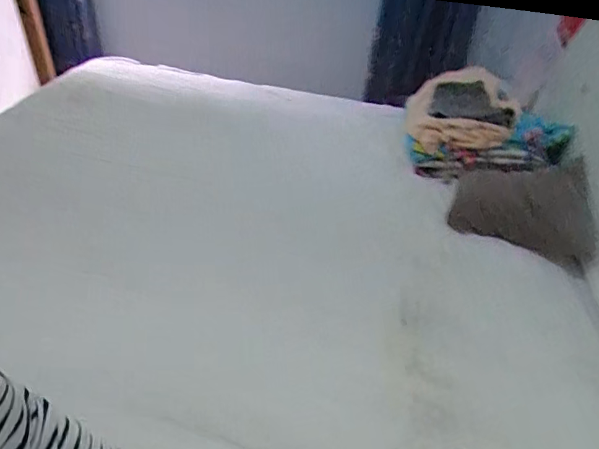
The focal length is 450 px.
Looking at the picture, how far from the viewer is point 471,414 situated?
0.852m

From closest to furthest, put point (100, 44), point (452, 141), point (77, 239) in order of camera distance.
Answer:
1. point (452, 141)
2. point (77, 239)
3. point (100, 44)

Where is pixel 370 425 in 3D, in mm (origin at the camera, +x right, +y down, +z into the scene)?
(135, 380, 846)

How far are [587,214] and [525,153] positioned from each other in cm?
22.6

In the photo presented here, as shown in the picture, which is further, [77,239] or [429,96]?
[77,239]

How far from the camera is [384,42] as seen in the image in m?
1.926

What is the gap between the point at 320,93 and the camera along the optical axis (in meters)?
1.619

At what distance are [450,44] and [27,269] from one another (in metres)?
2.056

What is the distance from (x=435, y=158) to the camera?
129.9 cm

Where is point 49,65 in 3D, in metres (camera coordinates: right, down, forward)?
(-1.238, -0.790, 2.221)

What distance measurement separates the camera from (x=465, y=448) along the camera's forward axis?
798 mm

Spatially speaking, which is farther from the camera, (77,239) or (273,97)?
(77,239)

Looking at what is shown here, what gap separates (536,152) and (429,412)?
78.8 cm

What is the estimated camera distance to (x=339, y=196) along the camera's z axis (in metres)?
1.423

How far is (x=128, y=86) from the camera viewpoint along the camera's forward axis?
5.552 feet

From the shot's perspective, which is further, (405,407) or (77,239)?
(77,239)

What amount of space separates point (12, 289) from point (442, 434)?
1.542 m

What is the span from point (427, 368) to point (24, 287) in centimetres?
146.6

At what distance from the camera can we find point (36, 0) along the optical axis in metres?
2.081

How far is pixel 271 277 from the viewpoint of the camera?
141.6 cm

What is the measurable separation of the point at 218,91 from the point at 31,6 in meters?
1.256

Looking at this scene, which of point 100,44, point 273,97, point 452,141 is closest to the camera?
point 452,141

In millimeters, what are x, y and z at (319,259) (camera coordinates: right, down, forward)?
(67, 117, 1501)
